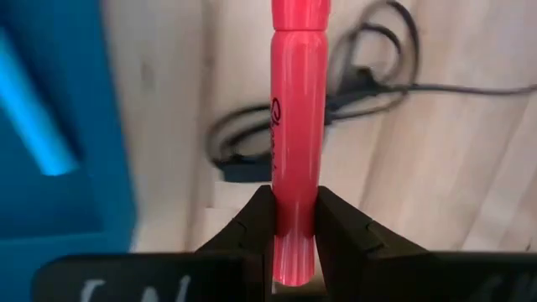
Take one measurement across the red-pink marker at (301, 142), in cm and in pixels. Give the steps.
Real size: about 1.6 cm
Edges: (272, 142), (321, 143)
Apparent size = sqrt((321 - 272)^2 + (143 - 142)^2) = 49 px
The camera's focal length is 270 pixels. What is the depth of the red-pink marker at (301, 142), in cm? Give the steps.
Depth = focal length * real size / apparent size = 270 * 1.6 / 49 = 8.8 cm
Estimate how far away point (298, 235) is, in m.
0.093
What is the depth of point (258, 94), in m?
0.202
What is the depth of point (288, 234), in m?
0.093
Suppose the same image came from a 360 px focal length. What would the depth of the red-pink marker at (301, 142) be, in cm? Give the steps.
Depth = focal length * real size / apparent size = 360 * 1.6 / 49 = 11.8 cm
